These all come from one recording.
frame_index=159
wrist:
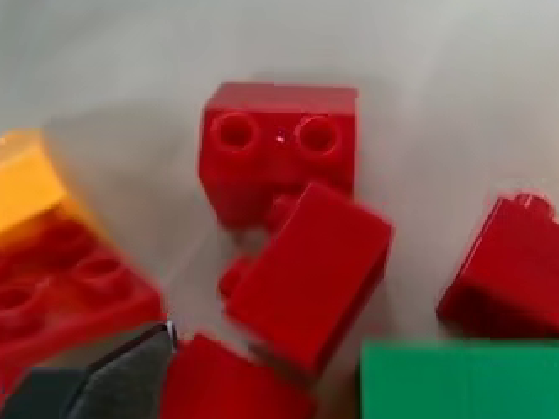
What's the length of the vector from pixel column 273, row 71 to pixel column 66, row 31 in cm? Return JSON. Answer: {"answer_cm": 5.1}
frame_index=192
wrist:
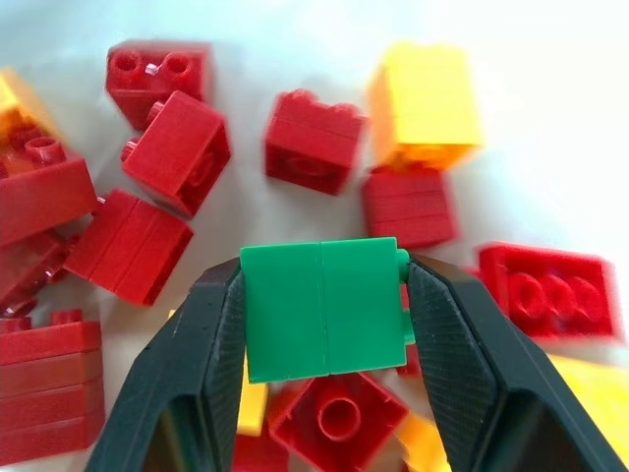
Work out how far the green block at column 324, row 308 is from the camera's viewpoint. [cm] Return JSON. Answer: {"answer_cm": 9.3}
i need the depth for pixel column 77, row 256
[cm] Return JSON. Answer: {"answer_cm": 12.1}
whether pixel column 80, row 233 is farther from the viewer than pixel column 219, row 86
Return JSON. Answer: {"answer": false}
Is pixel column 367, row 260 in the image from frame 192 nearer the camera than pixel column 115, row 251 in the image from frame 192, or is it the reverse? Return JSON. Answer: {"answer": "pixel column 367, row 260 in the image from frame 192"}
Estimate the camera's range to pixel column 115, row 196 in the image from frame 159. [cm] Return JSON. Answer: {"answer_cm": 16.0}
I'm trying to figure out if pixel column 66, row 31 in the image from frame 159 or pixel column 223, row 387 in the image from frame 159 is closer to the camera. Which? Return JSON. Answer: {"answer": "pixel column 223, row 387 in the image from frame 159"}
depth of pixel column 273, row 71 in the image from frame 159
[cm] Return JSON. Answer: {"answer_cm": 16.7}
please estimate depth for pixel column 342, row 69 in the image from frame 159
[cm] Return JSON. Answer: {"answer_cm": 16.5}
